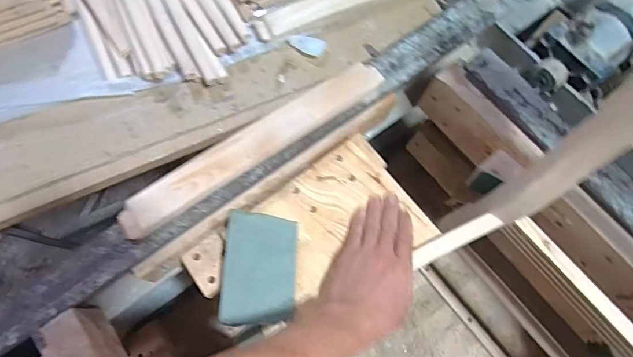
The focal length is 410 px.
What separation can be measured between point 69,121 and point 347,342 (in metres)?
0.511

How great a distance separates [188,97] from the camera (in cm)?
62.9

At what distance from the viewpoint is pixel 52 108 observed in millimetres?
602

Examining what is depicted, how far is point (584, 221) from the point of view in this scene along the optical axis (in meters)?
0.581

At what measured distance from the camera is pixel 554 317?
86.7 centimetres

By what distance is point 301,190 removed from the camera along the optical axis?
0.578 metres

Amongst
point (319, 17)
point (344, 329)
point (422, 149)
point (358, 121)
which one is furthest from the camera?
point (422, 149)

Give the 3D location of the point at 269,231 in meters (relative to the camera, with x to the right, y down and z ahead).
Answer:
(-0.063, 0.070, 0.542)

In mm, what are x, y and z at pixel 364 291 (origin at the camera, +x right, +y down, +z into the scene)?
(54, 128, 480)

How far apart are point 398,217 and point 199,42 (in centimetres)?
39.9

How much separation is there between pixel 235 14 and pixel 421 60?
30.7cm

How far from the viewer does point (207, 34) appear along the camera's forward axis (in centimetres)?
62.5

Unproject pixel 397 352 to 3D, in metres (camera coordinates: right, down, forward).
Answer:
(0.169, 0.366, 0.900)

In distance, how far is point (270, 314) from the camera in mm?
524

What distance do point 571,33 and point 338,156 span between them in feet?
1.378

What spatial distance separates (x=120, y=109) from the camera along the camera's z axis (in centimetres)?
60.8

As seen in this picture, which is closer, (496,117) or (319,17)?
(496,117)

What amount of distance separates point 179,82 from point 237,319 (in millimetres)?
373

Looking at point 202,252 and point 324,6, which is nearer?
point 202,252

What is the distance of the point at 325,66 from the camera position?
672 mm

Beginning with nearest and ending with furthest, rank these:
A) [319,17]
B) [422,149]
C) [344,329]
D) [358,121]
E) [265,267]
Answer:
[344,329], [265,267], [358,121], [319,17], [422,149]

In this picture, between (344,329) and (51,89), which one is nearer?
(344,329)

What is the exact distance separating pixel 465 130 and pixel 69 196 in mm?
609
